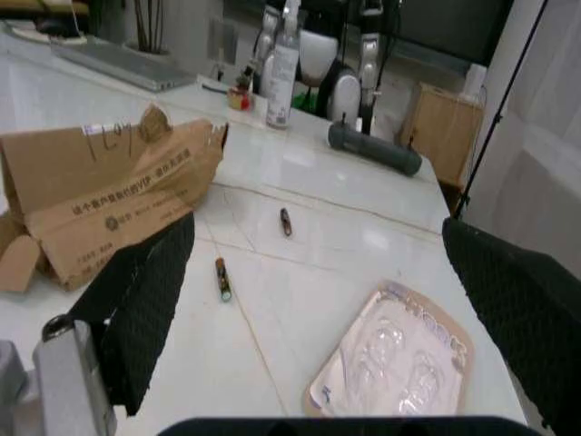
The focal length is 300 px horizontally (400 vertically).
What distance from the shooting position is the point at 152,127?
33.3 centimetres

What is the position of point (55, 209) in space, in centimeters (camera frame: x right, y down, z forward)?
(-20.7, -0.7, 25.9)

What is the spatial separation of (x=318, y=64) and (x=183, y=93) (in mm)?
394

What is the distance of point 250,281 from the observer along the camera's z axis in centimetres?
30.4

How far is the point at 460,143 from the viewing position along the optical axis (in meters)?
1.77

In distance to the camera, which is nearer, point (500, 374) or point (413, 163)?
point (500, 374)

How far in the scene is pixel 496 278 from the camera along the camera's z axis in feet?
0.30

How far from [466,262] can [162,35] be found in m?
2.75

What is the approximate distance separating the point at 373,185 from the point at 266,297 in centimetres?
33.5

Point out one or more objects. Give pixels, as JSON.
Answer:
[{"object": "clear plastic blister tray", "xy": [390, 355]}]

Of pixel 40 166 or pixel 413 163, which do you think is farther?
pixel 413 163

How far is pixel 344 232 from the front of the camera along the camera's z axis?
1.349ft

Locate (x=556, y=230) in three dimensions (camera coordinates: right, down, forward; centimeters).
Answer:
(93.0, 2.7, 98.7)

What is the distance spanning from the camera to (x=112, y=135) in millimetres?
304

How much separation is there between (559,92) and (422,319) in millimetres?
1343

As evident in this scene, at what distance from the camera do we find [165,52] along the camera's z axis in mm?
2364

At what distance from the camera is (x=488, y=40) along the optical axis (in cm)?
170.6

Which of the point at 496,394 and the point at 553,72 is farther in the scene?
the point at 553,72
